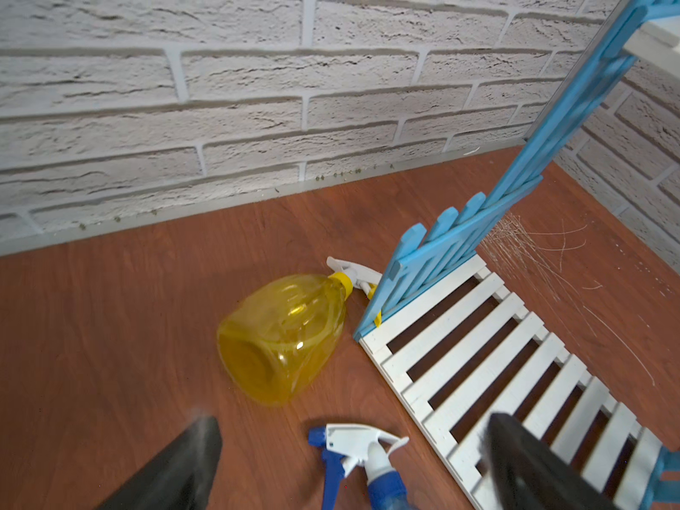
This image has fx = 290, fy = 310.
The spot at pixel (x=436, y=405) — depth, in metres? approx. 0.286 metres
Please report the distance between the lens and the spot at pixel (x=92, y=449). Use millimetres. approx. 237 millimetres
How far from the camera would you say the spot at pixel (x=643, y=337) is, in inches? approx. 14.9 inches
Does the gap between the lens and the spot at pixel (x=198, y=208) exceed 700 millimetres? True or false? false
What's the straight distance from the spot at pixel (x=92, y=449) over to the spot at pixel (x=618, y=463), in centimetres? approx. 49.5 centimetres
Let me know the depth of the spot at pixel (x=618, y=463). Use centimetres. approx. 27.6 centimetres
